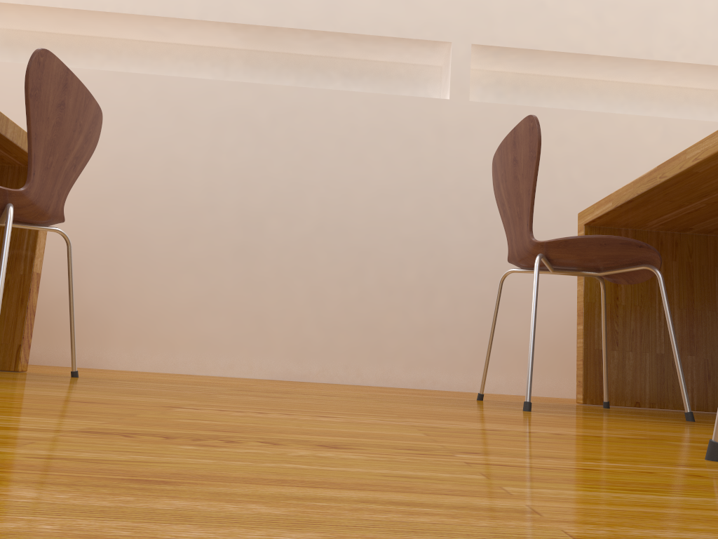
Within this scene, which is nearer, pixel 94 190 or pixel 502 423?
pixel 502 423

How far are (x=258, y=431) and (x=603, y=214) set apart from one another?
150cm

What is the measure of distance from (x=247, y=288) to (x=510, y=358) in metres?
1.08

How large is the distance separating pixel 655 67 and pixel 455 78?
92cm

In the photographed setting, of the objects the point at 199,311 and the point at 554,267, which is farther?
the point at 199,311

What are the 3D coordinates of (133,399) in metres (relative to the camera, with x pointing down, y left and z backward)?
(0.20, 0.34, -0.94)

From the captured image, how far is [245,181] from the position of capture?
99.3 inches

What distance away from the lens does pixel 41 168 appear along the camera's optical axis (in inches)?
53.6

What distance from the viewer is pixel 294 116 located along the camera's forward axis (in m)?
2.58

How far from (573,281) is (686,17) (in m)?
1.31

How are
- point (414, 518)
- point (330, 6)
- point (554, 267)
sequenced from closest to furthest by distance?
point (414, 518)
point (554, 267)
point (330, 6)

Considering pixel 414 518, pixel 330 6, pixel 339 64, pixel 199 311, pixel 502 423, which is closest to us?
pixel 414 518

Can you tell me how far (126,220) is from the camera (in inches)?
97.4

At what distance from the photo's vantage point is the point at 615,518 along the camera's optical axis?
12.9 inches

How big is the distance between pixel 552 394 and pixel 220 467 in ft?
7.39

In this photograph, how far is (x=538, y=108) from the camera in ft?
8.66

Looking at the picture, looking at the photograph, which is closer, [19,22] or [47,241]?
[47,241]

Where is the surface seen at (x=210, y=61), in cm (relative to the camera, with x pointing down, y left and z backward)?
(-94, 67, -282)

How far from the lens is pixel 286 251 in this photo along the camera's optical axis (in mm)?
2490

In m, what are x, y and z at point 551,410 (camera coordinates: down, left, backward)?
(0.33, -0.45, -1.44)

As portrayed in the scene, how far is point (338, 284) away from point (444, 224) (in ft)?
1.64

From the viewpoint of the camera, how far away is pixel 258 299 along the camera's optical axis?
8.05 feet

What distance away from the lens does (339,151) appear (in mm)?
2564
